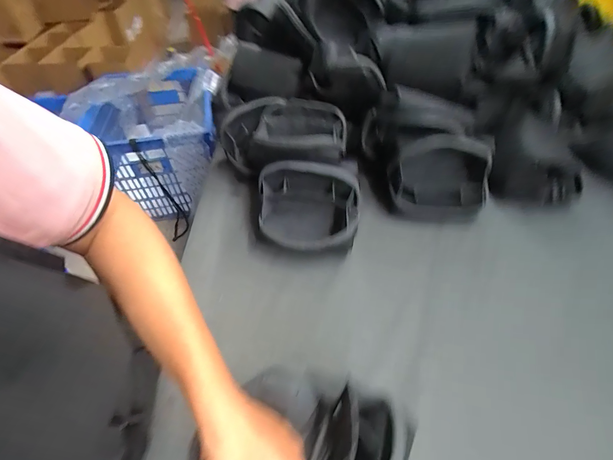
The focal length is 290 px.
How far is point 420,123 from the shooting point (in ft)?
1.546

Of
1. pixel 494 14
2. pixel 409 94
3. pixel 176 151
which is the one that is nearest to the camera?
pixel 409 94

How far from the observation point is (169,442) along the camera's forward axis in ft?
1.079

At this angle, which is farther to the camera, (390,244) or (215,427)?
(390,244)

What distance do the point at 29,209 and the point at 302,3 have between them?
2.790ft

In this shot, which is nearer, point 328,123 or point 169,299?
point 169,299

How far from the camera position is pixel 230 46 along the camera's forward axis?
7.931 ft

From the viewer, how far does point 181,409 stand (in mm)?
345

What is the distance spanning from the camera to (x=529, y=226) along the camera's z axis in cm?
55.1

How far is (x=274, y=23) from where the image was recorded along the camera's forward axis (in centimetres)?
81.3

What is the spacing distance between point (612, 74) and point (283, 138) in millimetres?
638

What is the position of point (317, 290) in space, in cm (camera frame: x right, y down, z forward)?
(2.3, 12.8, 61.7)

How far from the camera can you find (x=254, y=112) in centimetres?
59.7

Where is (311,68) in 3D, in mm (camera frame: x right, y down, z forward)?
(11, -380, 691)

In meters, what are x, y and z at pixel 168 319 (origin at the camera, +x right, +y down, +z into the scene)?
(-0.109, 0.070, 0.225)

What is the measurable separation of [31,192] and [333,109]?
0.483 meters

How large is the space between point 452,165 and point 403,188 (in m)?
0.091

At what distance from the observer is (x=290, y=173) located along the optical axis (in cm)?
48.5

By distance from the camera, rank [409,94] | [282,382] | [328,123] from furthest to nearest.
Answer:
[328,123]
[409,94]
[282,382]

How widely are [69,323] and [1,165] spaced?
103mm

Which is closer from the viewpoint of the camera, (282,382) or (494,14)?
(282,382)

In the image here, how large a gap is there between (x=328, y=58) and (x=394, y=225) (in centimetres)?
40.4

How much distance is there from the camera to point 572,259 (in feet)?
1.723
